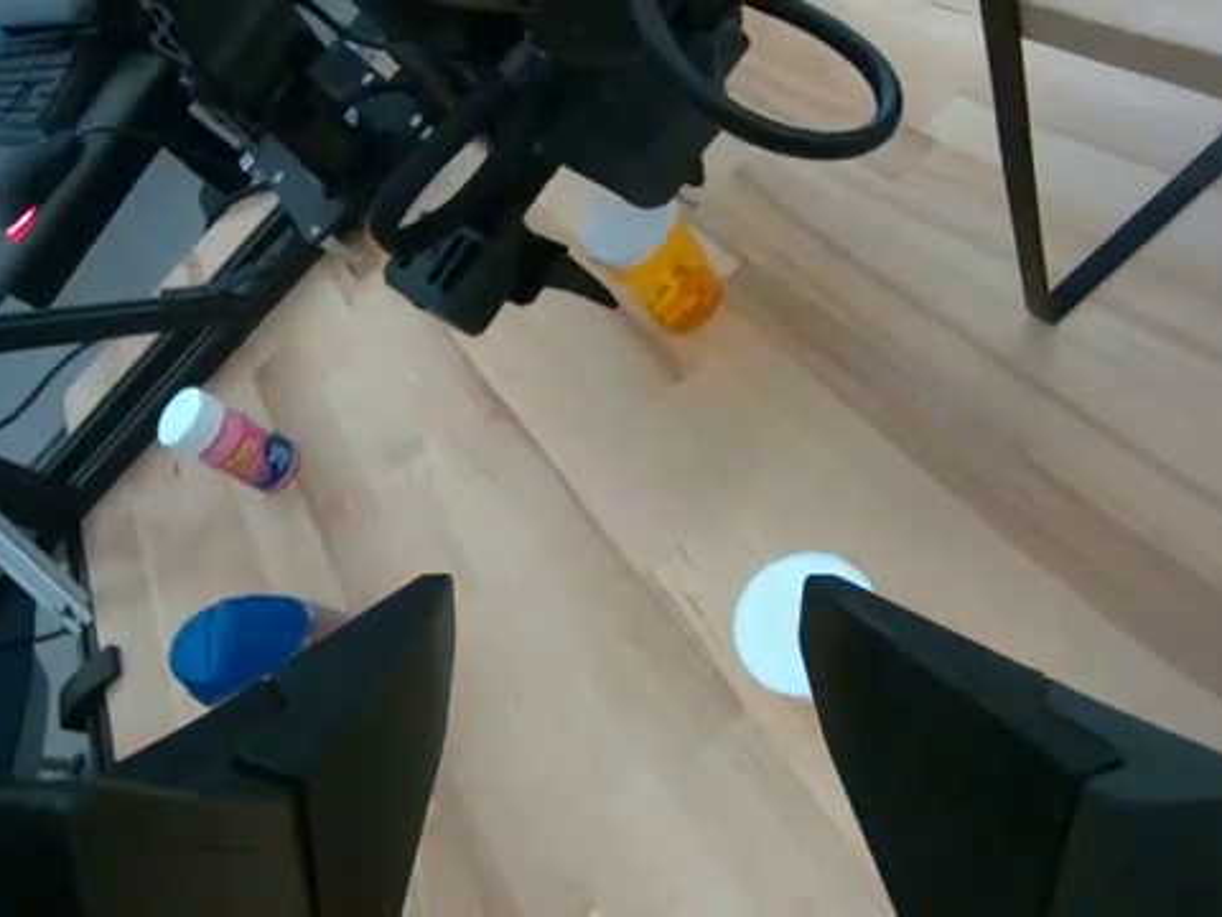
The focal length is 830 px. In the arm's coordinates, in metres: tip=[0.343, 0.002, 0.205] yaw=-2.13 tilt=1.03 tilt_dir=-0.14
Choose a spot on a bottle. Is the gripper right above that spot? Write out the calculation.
Bottle: at (642, 240)
Where the gripper would land: (963, 812)
Offset right in the image ≈ -0.064 m
Offset up in the image ≈ 0.227 m
Image right, in the arm's axes = (cos(yaw), sin(yaw)) = (cos(-2.13), sin(-2.13)) = (-0.531, -0.848)
Image up, in the arm's axes = (-sin(yaw), cos(yaw)) = (0.848, -0.531)
Move = offset right × image right + offset up × image up = -0.064 × (-0.531, -0.848) + 0.227 × (0.848, -0.531) = (0.226, -0.066) m
New position = tip + move = (0.343, 0.002) + (0.226, -0.066) = (0.569, -0.064) m
Distance to move = √(0.226² + (-0.066)²) = 0.235 m
Lined up (within 0.02 m)? 0.235 ≥ 0.02, so no
